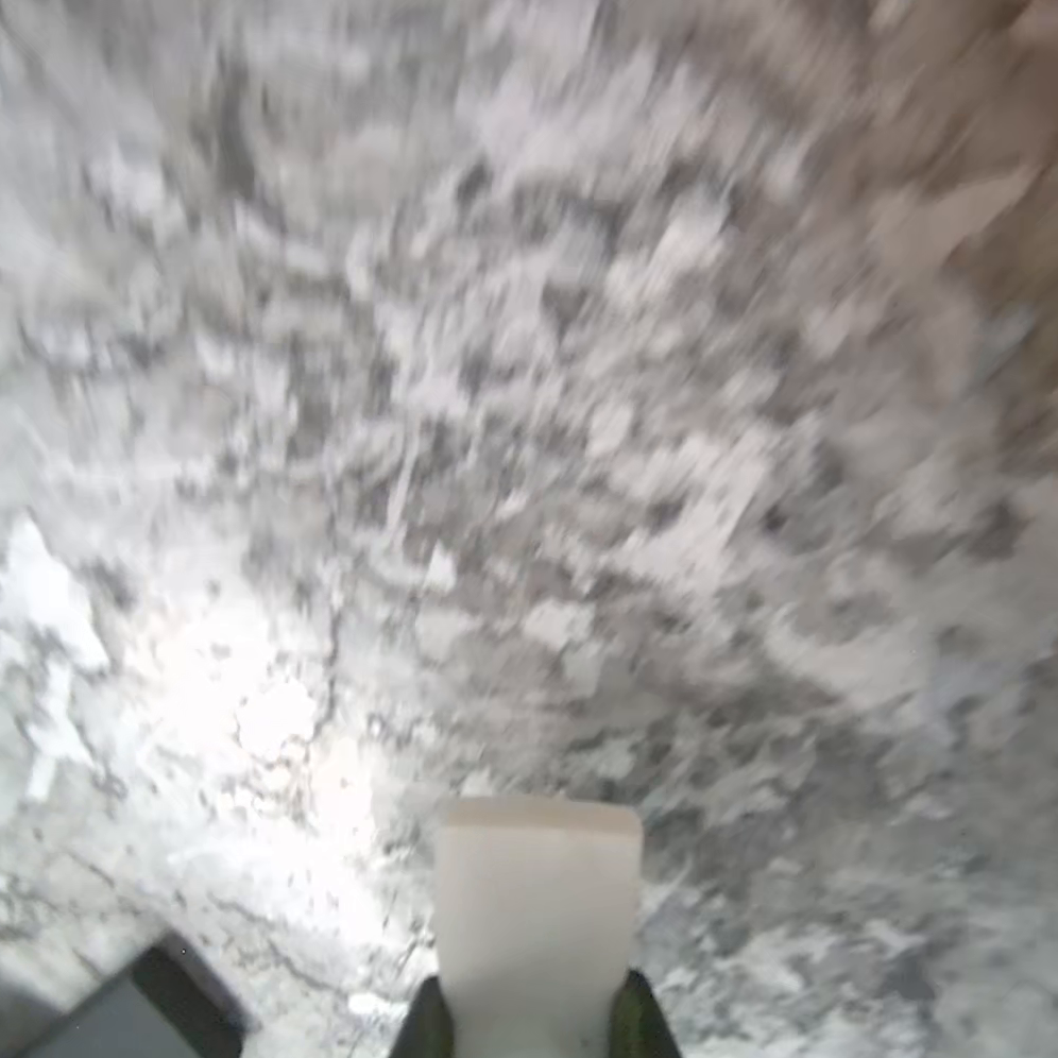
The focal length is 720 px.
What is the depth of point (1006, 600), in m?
0.125
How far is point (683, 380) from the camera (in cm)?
12.0
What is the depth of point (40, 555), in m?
0.123
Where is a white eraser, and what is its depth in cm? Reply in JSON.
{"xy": [534, 864], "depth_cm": 8.1}
